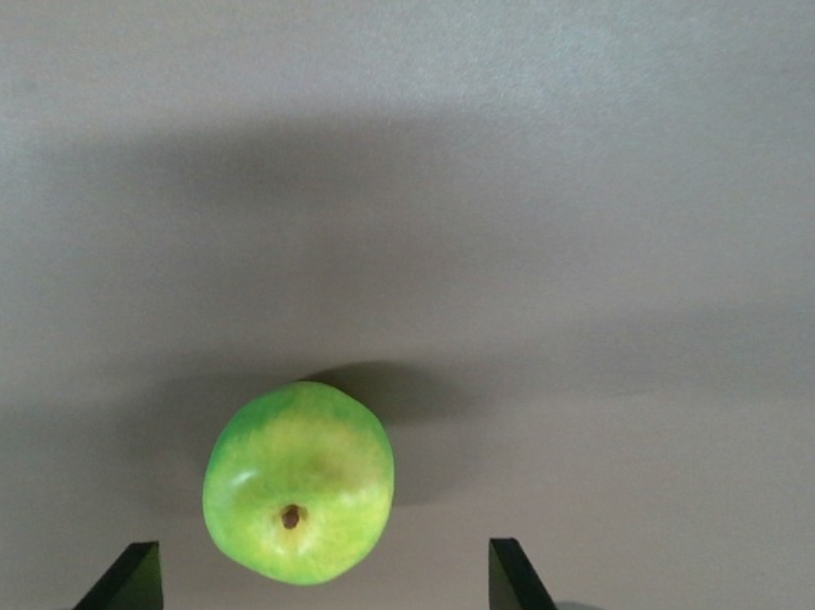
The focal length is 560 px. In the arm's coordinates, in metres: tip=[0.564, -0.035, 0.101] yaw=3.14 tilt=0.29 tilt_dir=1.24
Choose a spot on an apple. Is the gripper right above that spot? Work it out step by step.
Apple: pixel (298, 475)
Where the gripper would land: (345, 446)
Offset right in the image ≈ -0.017 m
Offset up in the image ≈ -0.007 m
Image right, in the arm's axes = (cos(yaw), sin(yaw)) = (cos(3.14), sin(3.14)) = (-1.000, 0.002)
Image up, in the arm's axes = (-sin(yaw), cos(yaw)) = (-0.002, -1.000)
Move = offset right * image right + offset up * image up = -0.017 * (-1.000, 0.002) + (-0.007) * (-0.002, -1.000) = (0.017, 0.007) m
Goal = tip + move = (0.564, -0.035) + (0.017, 0.007) = (0.581, -0.028) m
Length of the move = sqrt(0.017^2 + 0.007^2) = 0.018 m
Lined up (within 0.02 m)? 0.018 < 0.02, so yes
